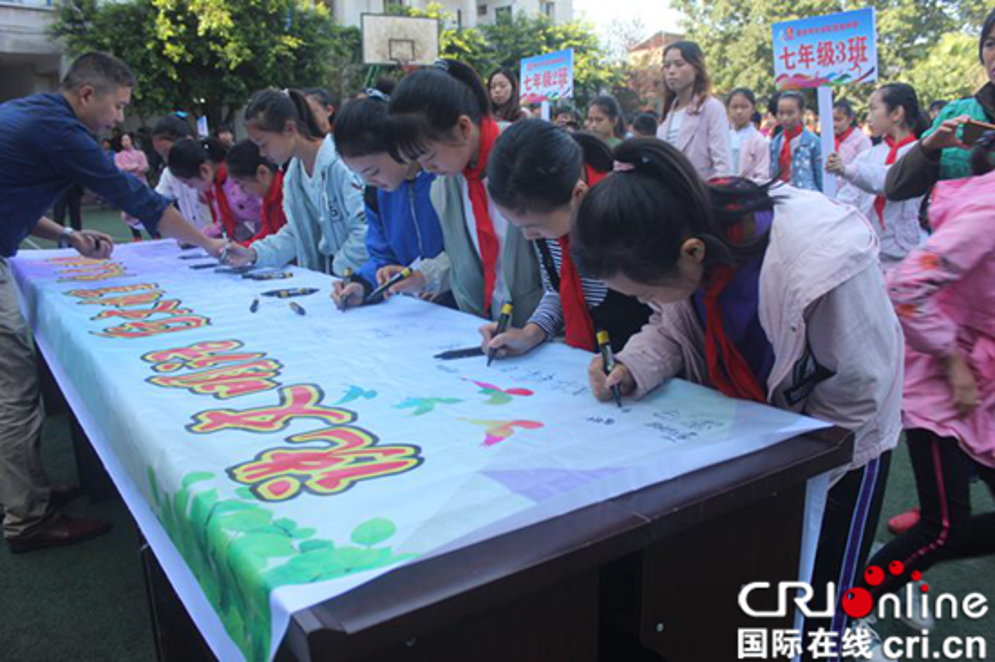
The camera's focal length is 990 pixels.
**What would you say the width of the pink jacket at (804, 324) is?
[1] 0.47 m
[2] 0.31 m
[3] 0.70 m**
[1]

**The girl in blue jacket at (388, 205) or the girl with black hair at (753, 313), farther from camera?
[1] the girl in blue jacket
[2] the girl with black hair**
[1]

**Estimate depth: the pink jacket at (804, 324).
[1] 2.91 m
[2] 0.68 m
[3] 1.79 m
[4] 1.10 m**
[3]

